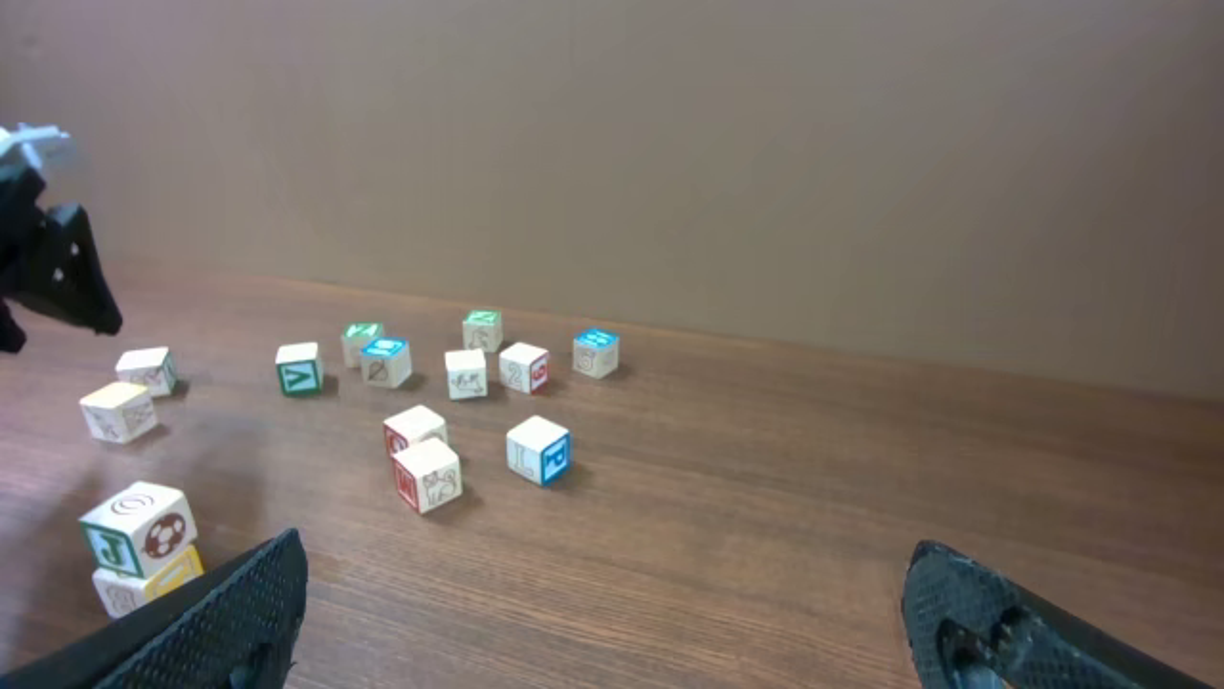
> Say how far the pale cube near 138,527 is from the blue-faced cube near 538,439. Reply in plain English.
The pale cube near 138,527 and the blue-faced cube near 538,439 are 20.8 cm apart.
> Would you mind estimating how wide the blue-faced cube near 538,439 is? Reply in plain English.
The width across the blue-faced cube near 538,439 works out to 4.5 cm.
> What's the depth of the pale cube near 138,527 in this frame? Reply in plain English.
The distance between the lens and the pale cube near 138,527 is 27.7 cm.
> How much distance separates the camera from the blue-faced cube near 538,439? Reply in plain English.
The estimated depth of the blue-faced cube near 538,439 from the camera is 39.9 cm.
